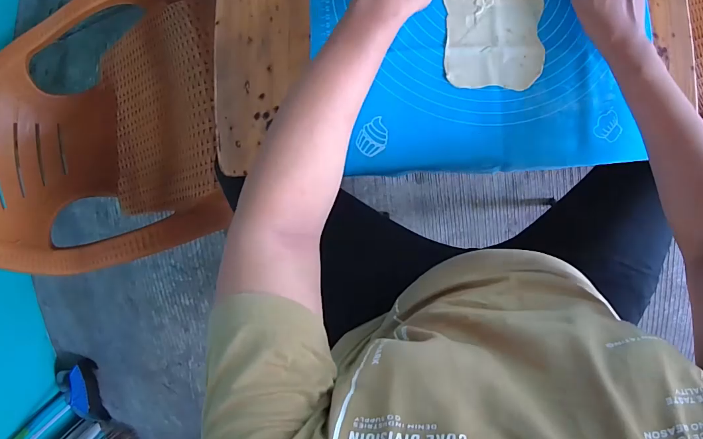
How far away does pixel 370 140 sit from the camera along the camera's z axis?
433 millimetres

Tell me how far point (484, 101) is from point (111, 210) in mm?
1326

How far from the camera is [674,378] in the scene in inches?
7.49

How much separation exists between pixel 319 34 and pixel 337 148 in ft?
0.519

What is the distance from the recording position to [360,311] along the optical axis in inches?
23.59

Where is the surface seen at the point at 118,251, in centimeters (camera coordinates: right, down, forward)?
(-47.8, 7.1, 72.6)

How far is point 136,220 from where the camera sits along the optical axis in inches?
48.53

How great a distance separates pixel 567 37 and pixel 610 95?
8.3 centimetres

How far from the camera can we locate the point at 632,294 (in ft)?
1.365

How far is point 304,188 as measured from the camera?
338mm

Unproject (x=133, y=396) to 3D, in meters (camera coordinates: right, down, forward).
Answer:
(-1.106, 0.847, 1.638)

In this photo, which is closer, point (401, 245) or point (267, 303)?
point (267, 303)

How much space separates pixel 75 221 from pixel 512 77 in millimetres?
1484

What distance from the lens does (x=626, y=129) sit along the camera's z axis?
0.378 m

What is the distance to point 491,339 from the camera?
308mm

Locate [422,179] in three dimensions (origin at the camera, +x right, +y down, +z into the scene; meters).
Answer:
(0.184, -0.103, 1.042)

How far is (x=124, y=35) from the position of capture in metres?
0.793

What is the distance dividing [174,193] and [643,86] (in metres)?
0.874

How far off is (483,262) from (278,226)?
213 millimetres
